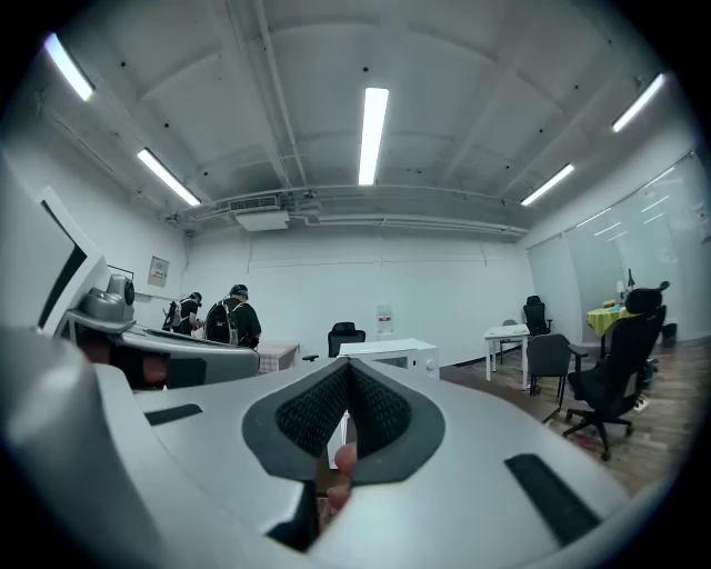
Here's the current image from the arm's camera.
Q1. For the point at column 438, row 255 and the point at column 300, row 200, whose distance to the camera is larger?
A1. The point at column 438, row 255.

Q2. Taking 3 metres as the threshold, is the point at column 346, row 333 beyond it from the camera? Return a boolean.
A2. False

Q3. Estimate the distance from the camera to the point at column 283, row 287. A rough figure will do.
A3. 2.9 metres.

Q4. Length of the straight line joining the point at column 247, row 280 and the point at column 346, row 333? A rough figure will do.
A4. 2.2 metres.

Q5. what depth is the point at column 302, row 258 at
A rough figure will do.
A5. 3.0 metres.

